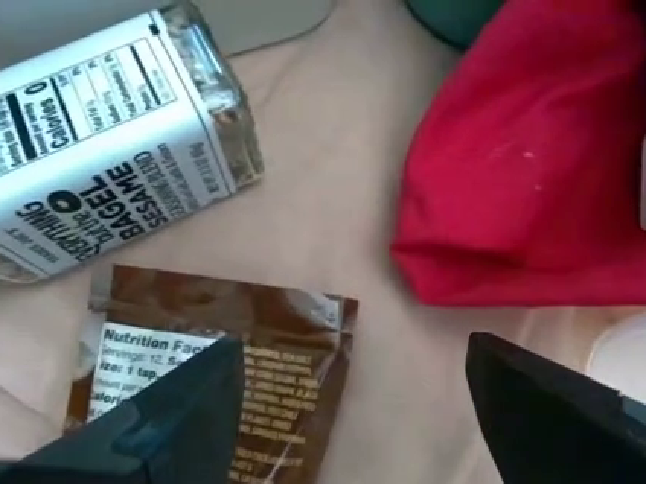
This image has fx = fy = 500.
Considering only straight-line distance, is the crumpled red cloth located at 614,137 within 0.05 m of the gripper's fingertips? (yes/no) No
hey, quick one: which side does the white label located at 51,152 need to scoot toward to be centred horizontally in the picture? right
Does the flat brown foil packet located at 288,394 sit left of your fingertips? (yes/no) Yes
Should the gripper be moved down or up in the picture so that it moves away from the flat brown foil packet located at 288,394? up
